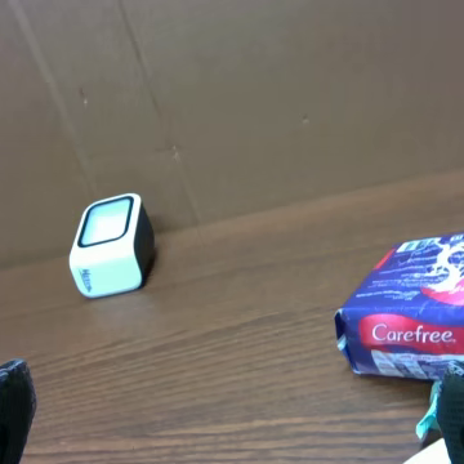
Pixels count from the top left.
Looking at the image, is the white barcode scanner @ column 112, row 250 situated on the gripper's left or right?
=> Left
How far must you still advance to be level with the white barcode scanner @ column 112, row 250?
=> About 388 millimetres
